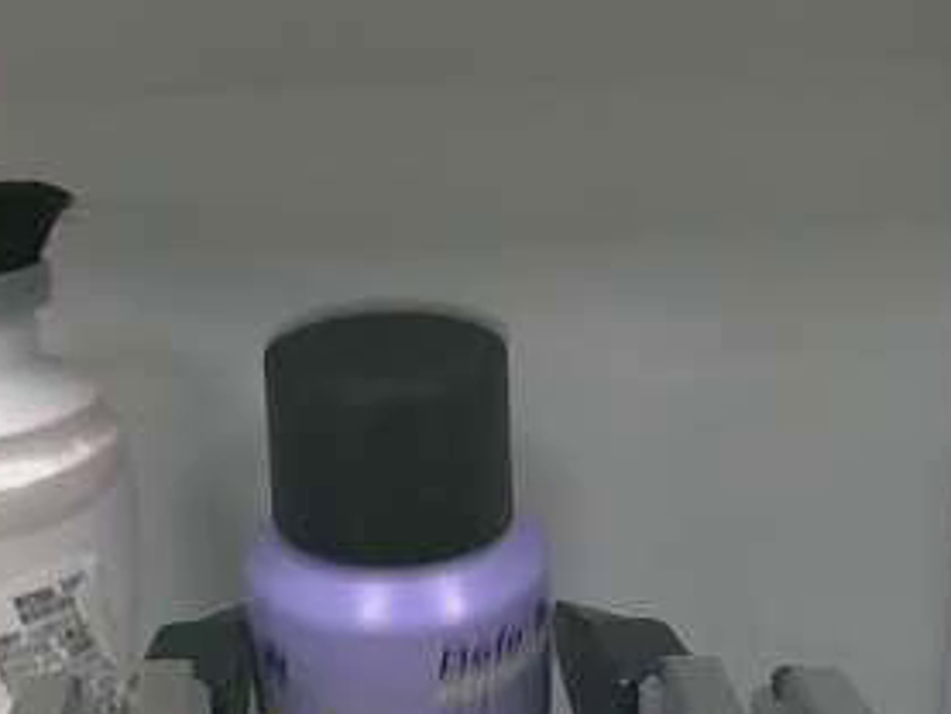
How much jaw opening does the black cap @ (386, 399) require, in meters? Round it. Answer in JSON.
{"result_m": 0.03}
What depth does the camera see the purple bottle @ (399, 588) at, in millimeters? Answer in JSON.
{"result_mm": 183}
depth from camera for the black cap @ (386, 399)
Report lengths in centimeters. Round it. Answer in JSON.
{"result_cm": 18}
